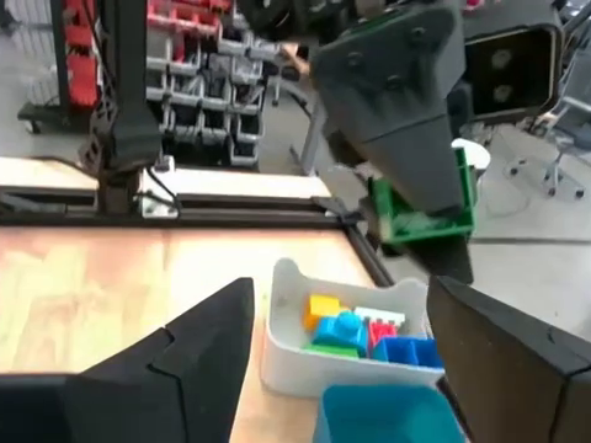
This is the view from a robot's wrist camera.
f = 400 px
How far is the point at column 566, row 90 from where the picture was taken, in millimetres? I'd estimate 3488 millimetres.
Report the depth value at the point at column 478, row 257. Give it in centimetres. It's roughly 236.0 centimetres from the lens.
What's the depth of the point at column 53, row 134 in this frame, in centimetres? About 237.2 centimetres from the camera.
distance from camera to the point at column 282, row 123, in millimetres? Looks like 3510 millimetres.
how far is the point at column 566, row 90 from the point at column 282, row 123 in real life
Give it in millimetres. I get 2572 millimetres.
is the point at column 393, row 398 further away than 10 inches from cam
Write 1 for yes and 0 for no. 1
